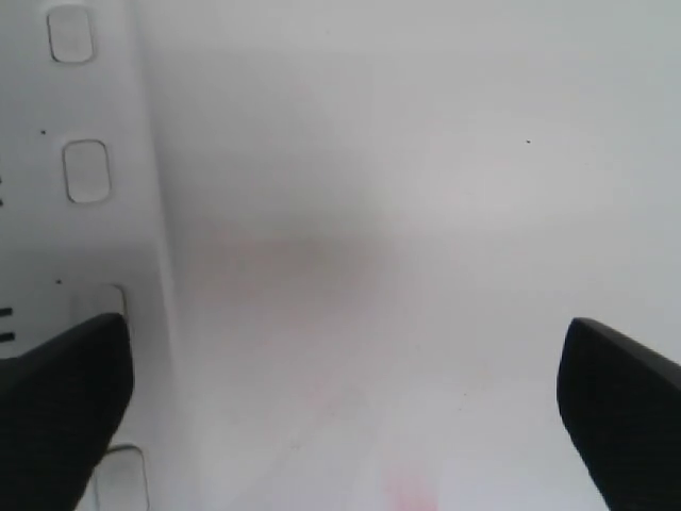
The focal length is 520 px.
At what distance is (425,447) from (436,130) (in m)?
0.117

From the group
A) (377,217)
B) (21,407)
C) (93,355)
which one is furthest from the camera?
(377,217)

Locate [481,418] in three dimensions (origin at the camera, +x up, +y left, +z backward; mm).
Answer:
(-66, -51, -189)

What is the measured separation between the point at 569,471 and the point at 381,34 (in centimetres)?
17.8

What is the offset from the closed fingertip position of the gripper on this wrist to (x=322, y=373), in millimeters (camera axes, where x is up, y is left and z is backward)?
(-14, 7, -61)

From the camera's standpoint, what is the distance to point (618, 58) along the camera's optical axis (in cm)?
22.7

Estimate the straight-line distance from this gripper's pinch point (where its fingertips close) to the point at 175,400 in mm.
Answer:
54

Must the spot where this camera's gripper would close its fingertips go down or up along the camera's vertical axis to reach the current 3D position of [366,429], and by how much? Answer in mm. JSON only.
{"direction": "down", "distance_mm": 33}

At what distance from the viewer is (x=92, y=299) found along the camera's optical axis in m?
0.144

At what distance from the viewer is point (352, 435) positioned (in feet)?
0.589

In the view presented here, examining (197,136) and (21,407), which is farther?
(197,136)

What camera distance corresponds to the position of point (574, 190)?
21.2cm

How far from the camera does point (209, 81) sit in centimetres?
19.0

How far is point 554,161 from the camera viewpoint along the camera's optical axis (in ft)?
0.697

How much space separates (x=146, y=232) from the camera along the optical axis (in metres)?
0.151

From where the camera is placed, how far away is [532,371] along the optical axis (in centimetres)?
19.6

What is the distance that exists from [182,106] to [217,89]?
1.4cm

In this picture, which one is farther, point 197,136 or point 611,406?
point 197,136

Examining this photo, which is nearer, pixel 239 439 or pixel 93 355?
pixel 93 355

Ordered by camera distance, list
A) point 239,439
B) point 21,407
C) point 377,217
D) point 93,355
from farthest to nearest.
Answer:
point 377,217, point 239,439, point 93,355, point 21,407

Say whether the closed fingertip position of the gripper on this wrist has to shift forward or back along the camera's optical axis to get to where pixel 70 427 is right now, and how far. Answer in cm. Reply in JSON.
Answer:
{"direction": "back", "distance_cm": 2.3}

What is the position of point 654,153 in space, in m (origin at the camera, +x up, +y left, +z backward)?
(0.034, -0.132, -0.222)

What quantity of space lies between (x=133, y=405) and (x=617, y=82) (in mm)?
221

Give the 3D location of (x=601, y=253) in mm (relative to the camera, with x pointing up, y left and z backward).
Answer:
(-8, -104, -209)

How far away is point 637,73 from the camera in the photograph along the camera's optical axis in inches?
8.96

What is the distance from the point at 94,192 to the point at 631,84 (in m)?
0.215

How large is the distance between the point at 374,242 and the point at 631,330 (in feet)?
0.353
